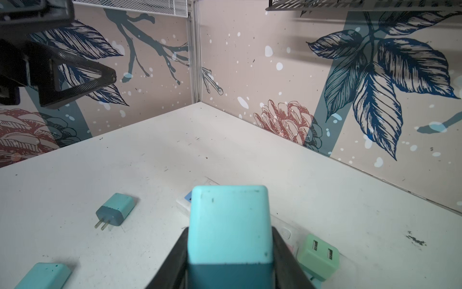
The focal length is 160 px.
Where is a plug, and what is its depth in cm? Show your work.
Position in the image: (114, 210)
Edge pixels: (104, 203), (122, 221)
Size in the image = sqrt((122 - 104)^2 + (221 - 203)^2) = 25 px
True size: about 4.6 cm
Distance from the camera = focal length * true size / size in the image = 160 * 4.6 / 25 = 29.4 cm
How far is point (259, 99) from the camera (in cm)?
63.3
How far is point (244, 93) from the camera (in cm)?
66.8
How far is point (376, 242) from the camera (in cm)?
29.6
